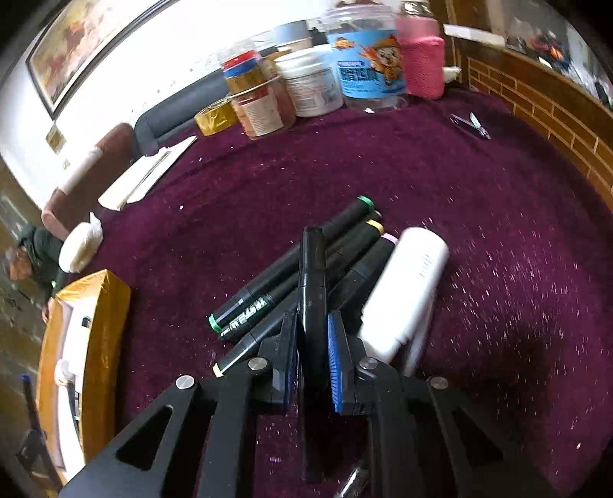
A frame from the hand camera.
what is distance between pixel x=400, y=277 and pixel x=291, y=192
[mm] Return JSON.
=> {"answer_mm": 144}
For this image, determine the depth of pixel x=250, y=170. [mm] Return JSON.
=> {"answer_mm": 267}
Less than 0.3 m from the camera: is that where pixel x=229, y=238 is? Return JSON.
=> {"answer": true}
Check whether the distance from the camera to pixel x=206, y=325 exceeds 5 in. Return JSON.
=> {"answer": true}
